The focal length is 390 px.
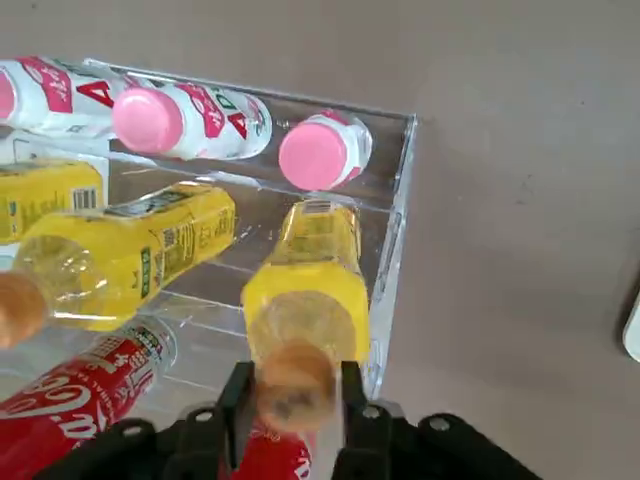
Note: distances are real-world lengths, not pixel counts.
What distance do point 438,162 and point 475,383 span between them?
0.890 ft

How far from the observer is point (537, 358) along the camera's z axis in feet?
1.475

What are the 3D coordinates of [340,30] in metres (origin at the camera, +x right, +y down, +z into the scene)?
(0.019, -0.215, 0.391)

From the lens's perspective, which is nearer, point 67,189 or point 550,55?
point 67,189

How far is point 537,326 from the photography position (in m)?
0.440

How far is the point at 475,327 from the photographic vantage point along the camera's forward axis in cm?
45.1

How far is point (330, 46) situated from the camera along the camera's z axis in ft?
1.298

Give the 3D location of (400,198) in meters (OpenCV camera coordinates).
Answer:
(0.076, -0.041, 0.370)

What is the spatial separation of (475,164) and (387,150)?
93 mm

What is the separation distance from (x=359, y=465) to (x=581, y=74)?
0.432m

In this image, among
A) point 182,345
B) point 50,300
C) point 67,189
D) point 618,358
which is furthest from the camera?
point 618,358

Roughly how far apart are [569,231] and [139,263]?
41.4 centimetres

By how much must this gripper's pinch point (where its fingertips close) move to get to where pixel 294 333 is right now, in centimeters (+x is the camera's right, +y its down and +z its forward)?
(-0.2, -1.7, 0.1)

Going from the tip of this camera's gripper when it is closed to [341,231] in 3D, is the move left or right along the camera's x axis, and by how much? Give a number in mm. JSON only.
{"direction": "right", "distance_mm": 21}

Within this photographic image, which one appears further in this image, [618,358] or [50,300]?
[618,358]

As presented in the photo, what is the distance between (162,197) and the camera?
286mm

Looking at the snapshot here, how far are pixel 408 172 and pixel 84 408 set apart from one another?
1.103 ft

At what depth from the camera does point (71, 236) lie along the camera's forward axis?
0.190m

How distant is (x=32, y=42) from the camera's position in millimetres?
441

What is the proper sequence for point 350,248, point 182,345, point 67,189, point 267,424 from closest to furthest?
point 267,424 → point 350,248 → point 182,345 → point 67,189

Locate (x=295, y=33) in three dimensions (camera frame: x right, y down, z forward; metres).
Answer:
(-0.027, -0.215, 0.398)

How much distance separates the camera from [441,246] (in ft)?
1.418

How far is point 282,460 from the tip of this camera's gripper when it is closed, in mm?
62

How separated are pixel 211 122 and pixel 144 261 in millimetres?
118

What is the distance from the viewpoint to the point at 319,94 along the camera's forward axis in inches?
16.12

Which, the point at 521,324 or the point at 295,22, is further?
the point at 521,324

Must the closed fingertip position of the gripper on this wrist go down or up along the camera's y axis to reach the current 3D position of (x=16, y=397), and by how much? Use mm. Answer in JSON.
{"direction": "down", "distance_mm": 24}
